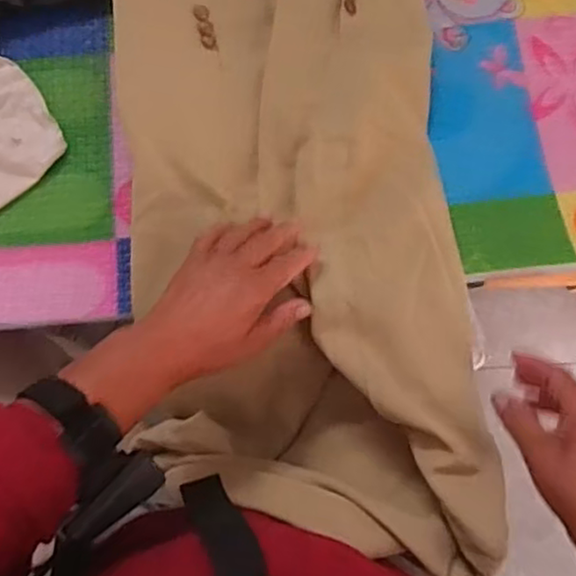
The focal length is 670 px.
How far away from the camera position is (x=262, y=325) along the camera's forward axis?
508mm

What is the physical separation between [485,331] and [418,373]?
622 mm

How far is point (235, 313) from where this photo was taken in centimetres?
49.1

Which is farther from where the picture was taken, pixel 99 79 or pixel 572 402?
pixel 99 79

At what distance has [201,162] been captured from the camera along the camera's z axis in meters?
0.579

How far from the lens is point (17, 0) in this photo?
61.5 cm

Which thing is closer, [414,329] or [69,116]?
[414,329]

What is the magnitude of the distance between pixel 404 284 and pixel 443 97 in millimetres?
204

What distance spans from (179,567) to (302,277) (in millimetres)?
232

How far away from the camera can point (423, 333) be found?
54.1 centimetres

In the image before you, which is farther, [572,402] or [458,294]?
[458,294]

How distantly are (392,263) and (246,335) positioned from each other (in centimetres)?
14.2

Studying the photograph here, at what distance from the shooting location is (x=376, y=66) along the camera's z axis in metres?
0.589

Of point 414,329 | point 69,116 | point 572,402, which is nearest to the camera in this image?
point 572,402

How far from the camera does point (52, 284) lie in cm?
58.3

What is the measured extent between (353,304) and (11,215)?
12.38 inches

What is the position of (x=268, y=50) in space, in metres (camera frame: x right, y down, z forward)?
(-0.018, -0.218, 0.599)

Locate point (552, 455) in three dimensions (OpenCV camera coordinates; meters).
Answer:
(0.178, 0.111, 0.463)

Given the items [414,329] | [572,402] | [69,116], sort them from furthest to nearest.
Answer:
[69,116] > [414,329] > [572,402]

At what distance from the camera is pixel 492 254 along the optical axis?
586 millimetres

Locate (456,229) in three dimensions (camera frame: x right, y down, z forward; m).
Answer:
(0.149, -0.053, 0.595)

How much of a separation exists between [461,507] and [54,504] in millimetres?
279

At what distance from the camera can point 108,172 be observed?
616 mm
